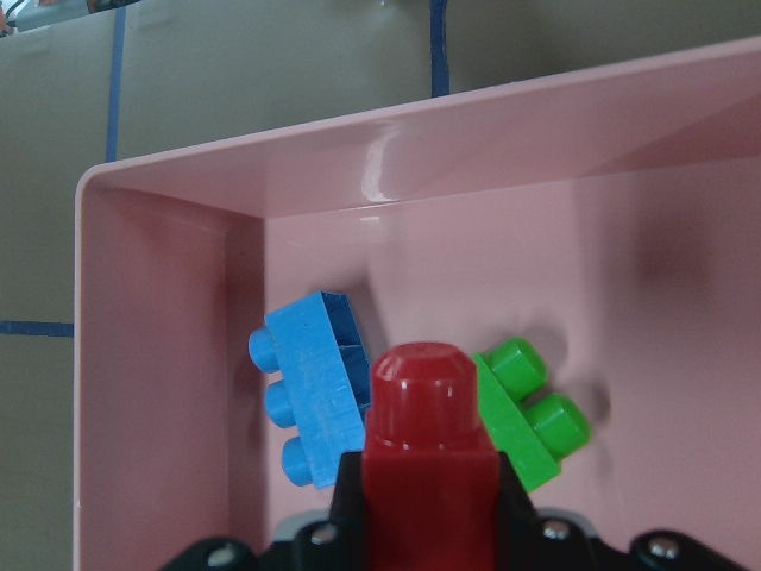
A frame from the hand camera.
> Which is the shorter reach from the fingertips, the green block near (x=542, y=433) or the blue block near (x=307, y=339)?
Closer one's the green block.
